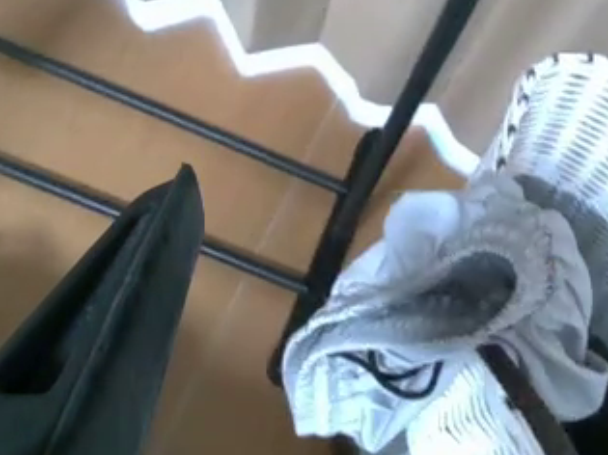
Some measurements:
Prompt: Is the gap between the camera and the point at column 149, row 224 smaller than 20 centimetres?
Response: yep

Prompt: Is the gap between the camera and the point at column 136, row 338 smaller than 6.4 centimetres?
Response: nope

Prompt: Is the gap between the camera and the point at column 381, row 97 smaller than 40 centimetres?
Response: nope

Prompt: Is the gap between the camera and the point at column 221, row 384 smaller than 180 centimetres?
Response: yep

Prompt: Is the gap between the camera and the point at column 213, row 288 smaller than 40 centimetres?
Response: nope

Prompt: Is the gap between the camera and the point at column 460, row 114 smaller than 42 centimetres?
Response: nope

